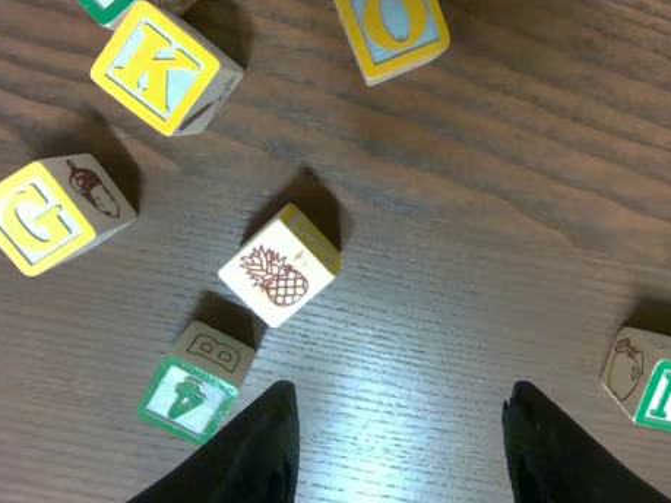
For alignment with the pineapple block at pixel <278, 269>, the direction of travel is left.
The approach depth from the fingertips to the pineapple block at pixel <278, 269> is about 7cm.
